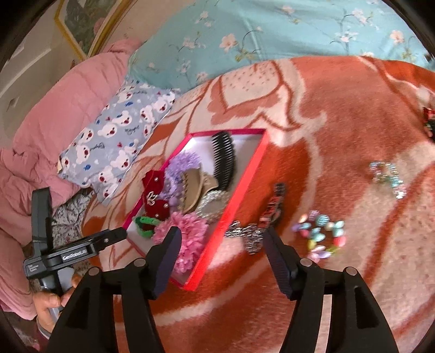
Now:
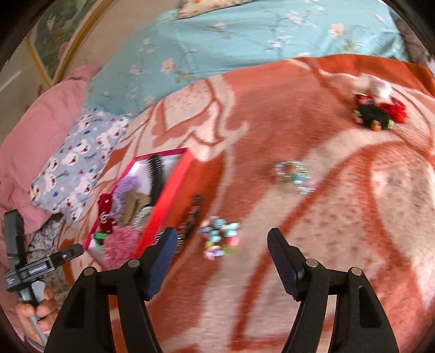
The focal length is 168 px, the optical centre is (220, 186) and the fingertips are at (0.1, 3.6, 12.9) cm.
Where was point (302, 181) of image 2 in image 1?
[397, 185]
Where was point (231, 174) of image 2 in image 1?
[319, 165]
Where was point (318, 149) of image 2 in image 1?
[402, 155]
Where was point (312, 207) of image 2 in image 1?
[404, 212]
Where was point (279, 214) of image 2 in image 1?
[379, 215]
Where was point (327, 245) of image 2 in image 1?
[417, 249]
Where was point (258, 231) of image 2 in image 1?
[363, 231]
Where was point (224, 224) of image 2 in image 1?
[329, 221]
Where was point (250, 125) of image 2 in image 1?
[329, 116]
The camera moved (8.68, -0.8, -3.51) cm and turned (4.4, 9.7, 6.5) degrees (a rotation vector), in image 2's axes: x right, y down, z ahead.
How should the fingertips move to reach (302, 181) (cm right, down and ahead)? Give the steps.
Match in image 1: (397, 185)
Lens distortion: too large to triangulate
Estimated depth ~ 18.6 cm
Right of the camera ~ 9.9 cm
Down from the camera ~ -0.6 cm
From the fingertips = (right, down, depth) - fingertips = (9.9, -0.6, 18.6) - (0.1, 3.6, 12.9) = (9.8, -4.2, 5.7) cm
Between the fingers? no
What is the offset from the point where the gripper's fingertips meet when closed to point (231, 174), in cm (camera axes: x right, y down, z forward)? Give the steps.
Match in image 1: (319, 165)
Lens distortion: too large to triangulate
Estimated depth ~ 27.2 cm
Right of the camera = (x - centre x) * depth / focal length = (231 - 220) * 27.2 / 168 = 1.8 cm
Down from the camera = (y - centre y) * depth / focal length = (174 - 186) * 27.2 / 168 = -1.9 cm
From the fingertips = (right, down, depth) - fingertips = (1.8, -1.9, 27.2) - (0.1, 3.6, 12.9) = (1.7, -5.5, 14.3) cm
Between the fingers? no
